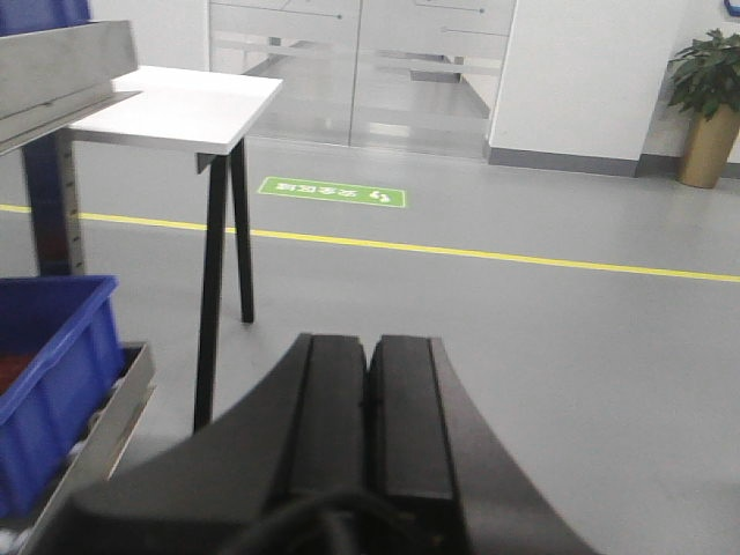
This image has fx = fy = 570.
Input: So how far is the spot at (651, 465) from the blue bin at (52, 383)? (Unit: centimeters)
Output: I get 130.8 centimeters.
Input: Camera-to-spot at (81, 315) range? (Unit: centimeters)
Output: Close to 94.4 centimeters.
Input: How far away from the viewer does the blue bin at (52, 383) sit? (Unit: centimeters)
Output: 87.6 centimeters, roughly.
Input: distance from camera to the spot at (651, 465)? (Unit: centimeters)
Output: About 137.7 centimeters.
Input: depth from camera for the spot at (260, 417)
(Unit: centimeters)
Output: I'd say 8.5 centimeters.
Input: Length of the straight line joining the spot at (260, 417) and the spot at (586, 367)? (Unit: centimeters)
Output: My estimate is 178.7 centimeters.
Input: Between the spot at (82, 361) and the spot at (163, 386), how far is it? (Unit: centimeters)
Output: ~60.6 centimeters
